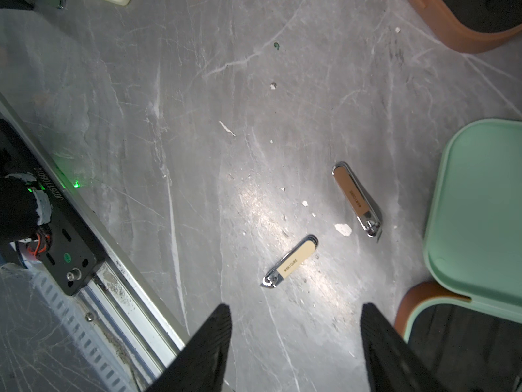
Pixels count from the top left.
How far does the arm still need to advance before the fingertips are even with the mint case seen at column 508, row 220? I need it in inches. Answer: The approach-axis offset between the TCP and the mint case seen at column 508, row 220 is 2.5 inches.
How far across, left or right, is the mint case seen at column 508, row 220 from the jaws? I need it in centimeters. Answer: Measured sideways from the fingers, the position of the mint case seen at column 508, row 220 is 15.1 centimeters to the right.
